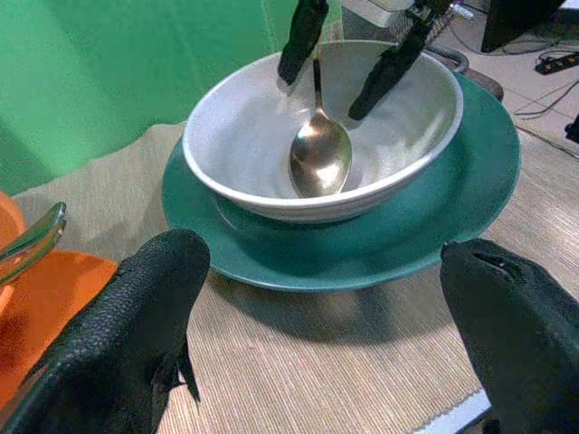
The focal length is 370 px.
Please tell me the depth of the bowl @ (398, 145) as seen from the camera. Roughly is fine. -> Approximately 22 centimetres.
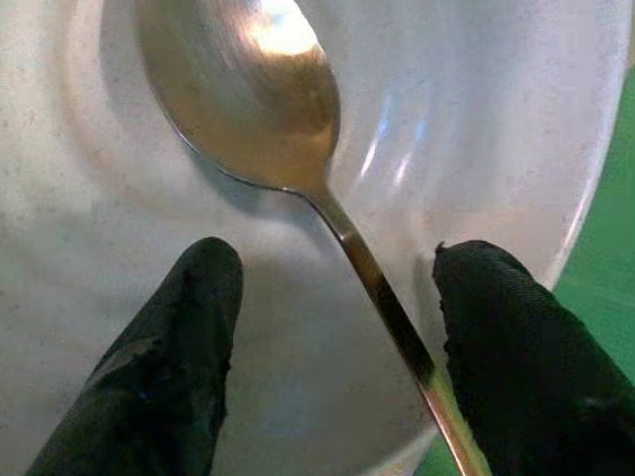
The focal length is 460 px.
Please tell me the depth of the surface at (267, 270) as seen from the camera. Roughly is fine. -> Approximately 11 centimetres.
